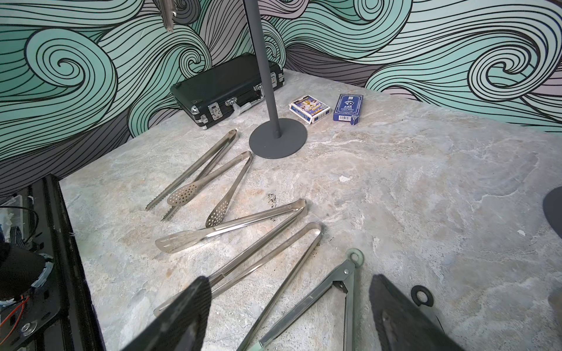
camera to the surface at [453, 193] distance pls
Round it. The camera is 0.34 metres from the surface at [453, 193].
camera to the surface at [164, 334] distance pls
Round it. The camera is 0.07 metres from the surface at [164, 334].
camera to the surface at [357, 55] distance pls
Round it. The camera is 0.57 metres from the surface at [357, 55].
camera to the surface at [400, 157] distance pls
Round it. The camera is 0.40 metres from the surface at [400, 157].
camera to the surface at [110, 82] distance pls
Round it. The camera is 0.53 metres from the surface at [110, 82].
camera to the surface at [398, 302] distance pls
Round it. The camera is 0.08 metres from the surface at [398, 302].
